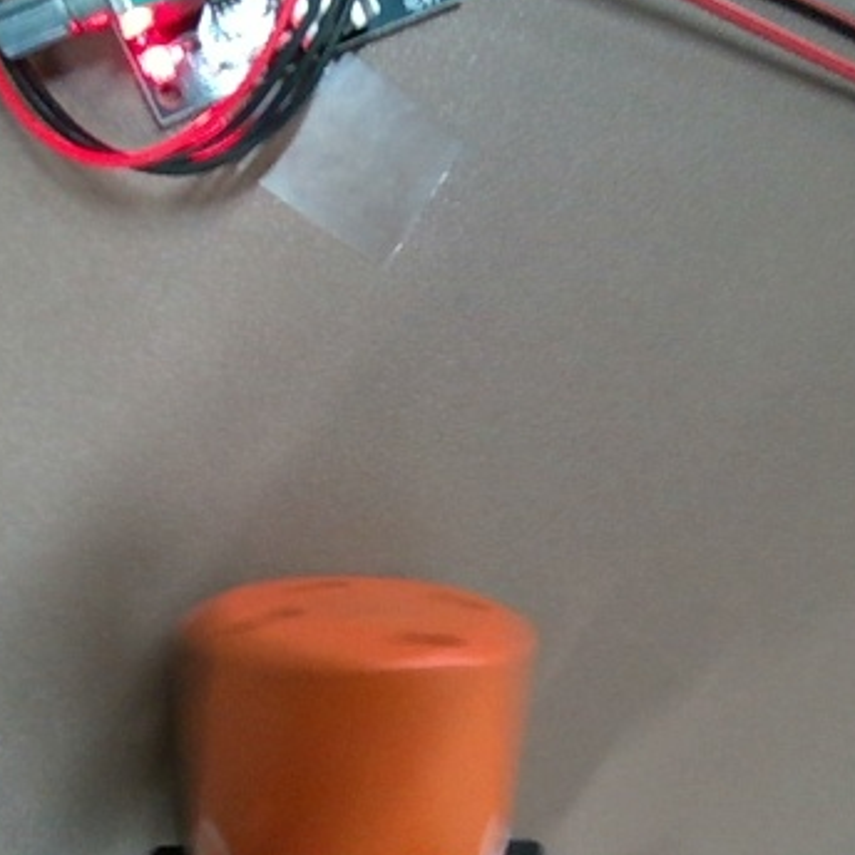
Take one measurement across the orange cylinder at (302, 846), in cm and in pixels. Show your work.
Actual size ≈ 4.2 cm
Endpoints: (192, 846), (503, 846)
Size in the image = 503 - 192 = 311 px
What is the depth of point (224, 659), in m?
0.12
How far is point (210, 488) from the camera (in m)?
0.15
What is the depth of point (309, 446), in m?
0.15
